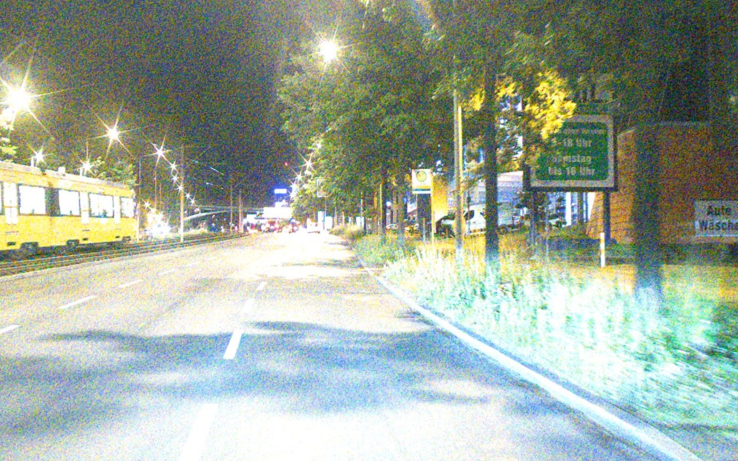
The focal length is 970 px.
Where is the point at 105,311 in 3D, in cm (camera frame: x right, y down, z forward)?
(-462, 135, 1693)

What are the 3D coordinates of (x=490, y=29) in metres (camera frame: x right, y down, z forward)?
(2.10, -3.33, 16.96)

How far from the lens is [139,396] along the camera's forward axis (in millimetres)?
8782

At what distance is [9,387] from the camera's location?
8986 millimetres

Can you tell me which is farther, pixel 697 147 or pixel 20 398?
pixel 697 147

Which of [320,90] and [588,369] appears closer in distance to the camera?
[588,369]

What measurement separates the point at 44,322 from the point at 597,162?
31203 mm

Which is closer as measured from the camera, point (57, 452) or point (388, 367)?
point (57, 452)

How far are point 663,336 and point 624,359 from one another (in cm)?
111

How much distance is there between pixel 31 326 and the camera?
14.2m

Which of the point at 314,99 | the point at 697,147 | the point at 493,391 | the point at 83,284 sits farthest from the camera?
the point at 697,147

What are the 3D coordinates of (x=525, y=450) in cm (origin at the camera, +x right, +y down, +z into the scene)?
(111, 148, 693)

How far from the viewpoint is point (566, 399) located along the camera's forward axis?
29.6ft

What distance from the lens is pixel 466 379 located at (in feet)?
33.1

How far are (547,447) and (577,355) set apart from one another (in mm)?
3119

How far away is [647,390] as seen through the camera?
27.4ft

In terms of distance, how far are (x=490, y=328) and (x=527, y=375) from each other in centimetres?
274

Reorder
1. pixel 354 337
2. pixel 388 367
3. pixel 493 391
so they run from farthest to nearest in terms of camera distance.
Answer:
pixel 354 337 → pixel 388 367 → pixel 493 391

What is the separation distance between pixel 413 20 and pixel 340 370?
34.1 ft

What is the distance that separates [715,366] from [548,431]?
81.8 inches

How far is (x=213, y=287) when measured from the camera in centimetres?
2383

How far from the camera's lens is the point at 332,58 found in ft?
126

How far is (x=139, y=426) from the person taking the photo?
743 cm
